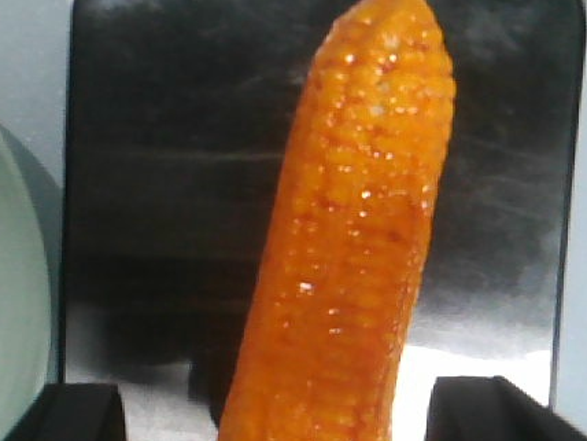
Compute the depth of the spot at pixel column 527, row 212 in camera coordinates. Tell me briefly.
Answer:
The distance between the lens and the spot at pixel column 527, row 212 is 186 mm.
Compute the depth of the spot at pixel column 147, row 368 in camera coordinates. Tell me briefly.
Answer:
The distance between the lens and the spot at pixel column 147, row 368 is 185 mm.
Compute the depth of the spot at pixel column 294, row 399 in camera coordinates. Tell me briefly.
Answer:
The distance between the lens and the spot at pixel column 294, row 399 is 146 mm.
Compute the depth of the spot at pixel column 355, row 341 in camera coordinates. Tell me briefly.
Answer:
The distance between the lens and the spot at pixel column 355, row 341 is 147 mm.
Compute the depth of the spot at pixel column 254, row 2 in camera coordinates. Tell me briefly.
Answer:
The distance between the lens and the spot at pixel column 254, row 2 is 182 mm.
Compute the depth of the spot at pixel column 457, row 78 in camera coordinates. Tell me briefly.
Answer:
The distance between the lens and the spot at pixel column 457, row 78 is 184 mm.
